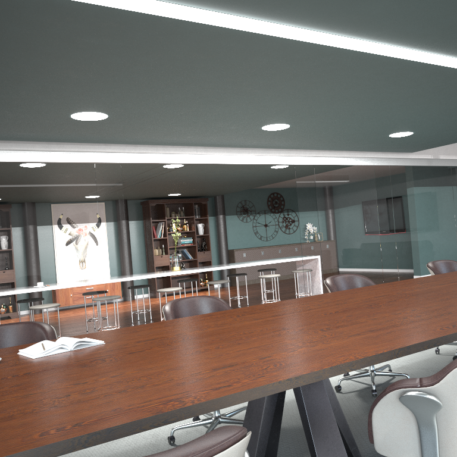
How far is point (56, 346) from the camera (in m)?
2.119
